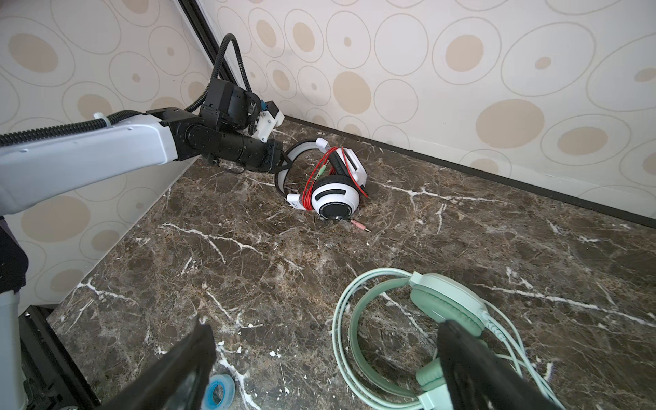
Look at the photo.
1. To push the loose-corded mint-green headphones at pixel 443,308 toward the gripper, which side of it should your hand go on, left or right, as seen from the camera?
Right.
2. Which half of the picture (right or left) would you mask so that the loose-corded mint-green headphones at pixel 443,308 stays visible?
Left.
